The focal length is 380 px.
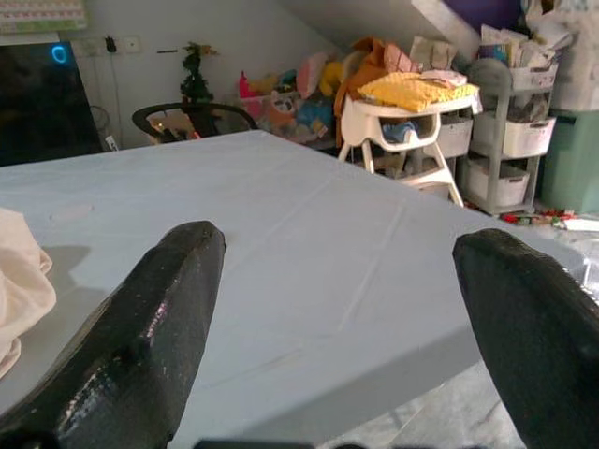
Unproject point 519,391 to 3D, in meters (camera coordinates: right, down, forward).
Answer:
(0.044, 0.034, 0.076)

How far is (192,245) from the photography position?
8.4 centimetres

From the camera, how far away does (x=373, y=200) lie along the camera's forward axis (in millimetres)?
461

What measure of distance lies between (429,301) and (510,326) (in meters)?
0.215

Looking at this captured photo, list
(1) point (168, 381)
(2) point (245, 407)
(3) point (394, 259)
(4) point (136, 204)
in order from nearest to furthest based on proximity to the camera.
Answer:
1. (1) point (168, 381)
2. (2) point (245, 407)
3. (3) point (394, 259)
4. (4) point (136, 204)

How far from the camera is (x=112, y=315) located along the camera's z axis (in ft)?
0.203

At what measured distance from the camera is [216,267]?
99 millimetres

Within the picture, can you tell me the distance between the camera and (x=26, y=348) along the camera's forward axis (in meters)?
0.256

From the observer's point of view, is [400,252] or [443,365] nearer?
[443,365]

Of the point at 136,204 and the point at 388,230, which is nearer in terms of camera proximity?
the point at 388,230

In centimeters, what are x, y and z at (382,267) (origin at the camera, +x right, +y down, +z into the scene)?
(7.2, 3.9, 32.9)

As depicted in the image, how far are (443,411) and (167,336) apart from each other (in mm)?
1114

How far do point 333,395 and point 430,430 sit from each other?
88.7 cm

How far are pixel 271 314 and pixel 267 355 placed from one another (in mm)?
40

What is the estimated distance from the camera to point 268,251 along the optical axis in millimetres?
368

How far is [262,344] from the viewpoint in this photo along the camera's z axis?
254 millimetres

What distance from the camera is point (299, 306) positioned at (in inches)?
11.35

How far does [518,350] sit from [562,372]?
0.037ft

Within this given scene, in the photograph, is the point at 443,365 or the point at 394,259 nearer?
the point at 443,365

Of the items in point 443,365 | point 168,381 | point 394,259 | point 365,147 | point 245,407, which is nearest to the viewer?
point 168,381

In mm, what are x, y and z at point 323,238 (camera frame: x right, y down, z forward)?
(25, 17, 382)

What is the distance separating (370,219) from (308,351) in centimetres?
20.0

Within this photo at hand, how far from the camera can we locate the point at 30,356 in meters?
0.249
